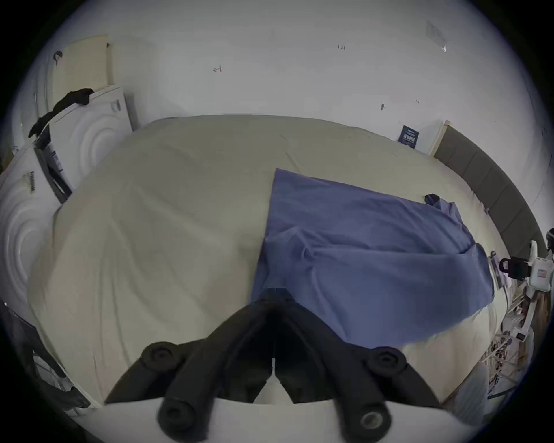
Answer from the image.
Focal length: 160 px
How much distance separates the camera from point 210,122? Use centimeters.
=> Somewhere near 60.1 centimeters.
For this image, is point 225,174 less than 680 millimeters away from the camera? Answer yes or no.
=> yes
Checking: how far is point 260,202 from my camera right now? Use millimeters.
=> Estimated at 279 millimeters.
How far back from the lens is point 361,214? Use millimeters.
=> About 272 millimeters from the camera.
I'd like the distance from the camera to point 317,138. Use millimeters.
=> 529 millimeters.
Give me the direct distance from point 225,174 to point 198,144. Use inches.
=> Best guess: 8.5 inches.
